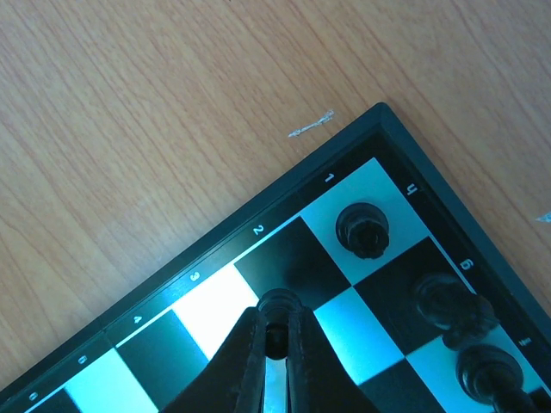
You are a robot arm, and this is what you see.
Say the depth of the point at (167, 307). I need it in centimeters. The depth of the point at (167, 307) is 13.2 cm.
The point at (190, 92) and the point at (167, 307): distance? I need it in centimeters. Straight-line distance, the point at (190, 92) to the point at (167, 307): 8.8 cm.
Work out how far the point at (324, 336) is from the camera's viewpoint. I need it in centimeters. The point at (324, 336) is at a depth of 7.4 cm.
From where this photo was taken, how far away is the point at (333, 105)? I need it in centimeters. The depth of the point at (333, 105) is 13.1 cm.
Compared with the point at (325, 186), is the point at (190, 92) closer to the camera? no
